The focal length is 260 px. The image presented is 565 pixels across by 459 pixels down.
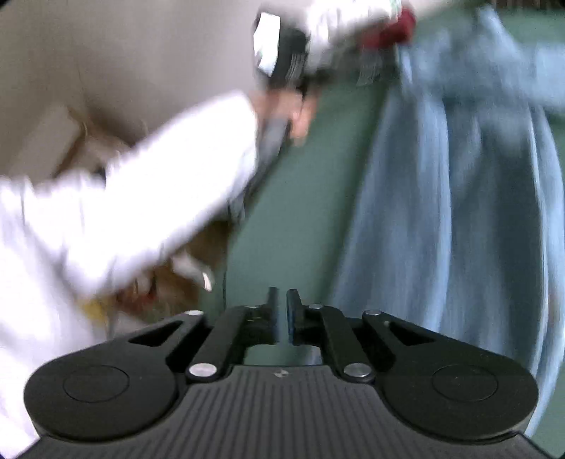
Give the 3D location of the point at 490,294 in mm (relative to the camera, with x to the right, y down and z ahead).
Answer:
(118, 38, 106)

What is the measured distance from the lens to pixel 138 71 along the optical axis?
85.0 centimetres

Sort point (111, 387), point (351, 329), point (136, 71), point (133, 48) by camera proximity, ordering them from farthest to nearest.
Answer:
point (136, 71)
point (133, 48)
point (351, 329)
point (111, 387)

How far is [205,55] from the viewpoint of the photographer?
72.5 cm

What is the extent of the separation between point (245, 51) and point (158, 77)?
453 millimetres

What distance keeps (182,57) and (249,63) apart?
269mm

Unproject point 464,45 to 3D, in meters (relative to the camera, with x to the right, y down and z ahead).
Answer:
(0.180, -0.177, 0.155)

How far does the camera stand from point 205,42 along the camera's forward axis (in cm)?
66.8

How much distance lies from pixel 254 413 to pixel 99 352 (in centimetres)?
4.5

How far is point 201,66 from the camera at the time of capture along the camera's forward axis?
78.0 cm

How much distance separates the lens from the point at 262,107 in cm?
27.2

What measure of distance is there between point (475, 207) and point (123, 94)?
1.443m

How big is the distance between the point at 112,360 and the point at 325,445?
53 mm

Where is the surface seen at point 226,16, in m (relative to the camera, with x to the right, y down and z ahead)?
(-0.156, -0.617, 0.561)

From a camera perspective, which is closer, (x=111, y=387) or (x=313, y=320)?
(x=111, y=387)

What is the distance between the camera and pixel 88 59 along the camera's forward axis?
0.777 meters

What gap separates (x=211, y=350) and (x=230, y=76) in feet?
3.121

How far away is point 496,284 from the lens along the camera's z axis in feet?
0.343

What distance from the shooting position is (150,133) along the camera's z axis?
4.462 feet

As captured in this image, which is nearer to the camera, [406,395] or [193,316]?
[406,395]

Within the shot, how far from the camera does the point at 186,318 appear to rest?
0.079 metres

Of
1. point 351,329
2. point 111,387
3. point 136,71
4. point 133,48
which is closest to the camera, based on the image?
point 111,387
